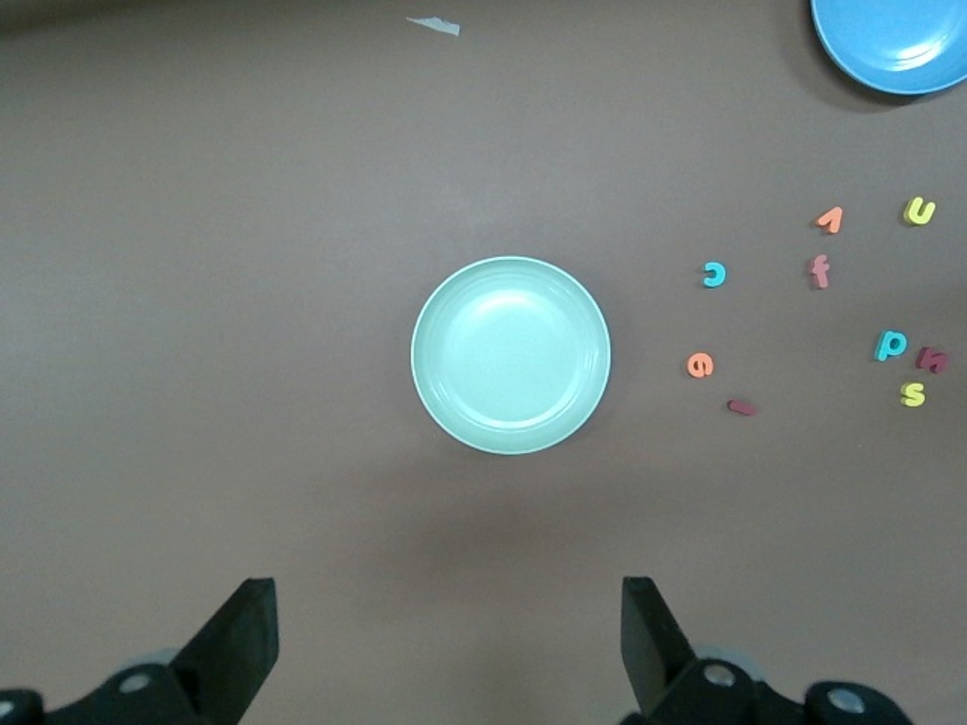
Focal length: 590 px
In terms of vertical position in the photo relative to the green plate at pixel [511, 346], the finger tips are further down.
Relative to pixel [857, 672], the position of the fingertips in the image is higher.
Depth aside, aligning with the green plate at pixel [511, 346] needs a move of 3.3cm to the right and 4.7cm up.
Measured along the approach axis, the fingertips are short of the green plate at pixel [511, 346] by 44.1cm.
